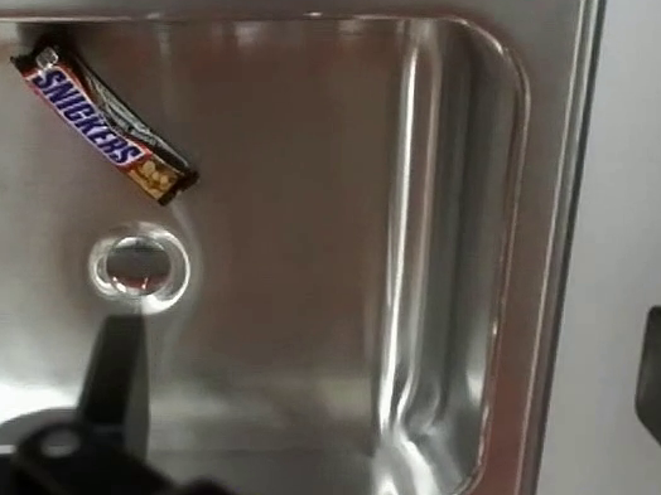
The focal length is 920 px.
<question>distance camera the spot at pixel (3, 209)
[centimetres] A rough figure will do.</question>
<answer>Roughly 57 cm.</answer>
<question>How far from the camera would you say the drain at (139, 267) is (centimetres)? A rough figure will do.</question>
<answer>Roughly 60 cm.</answer>
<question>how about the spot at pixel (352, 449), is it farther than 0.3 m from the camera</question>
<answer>Yes.</answer>
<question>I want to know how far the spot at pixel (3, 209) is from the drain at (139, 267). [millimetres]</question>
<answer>Roughly 96 mm.</answer>
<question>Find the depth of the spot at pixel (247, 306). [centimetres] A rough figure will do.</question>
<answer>Roughly 62 cm.</answer>
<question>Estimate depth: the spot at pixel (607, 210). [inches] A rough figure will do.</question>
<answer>Roughly 20 in.</answer>
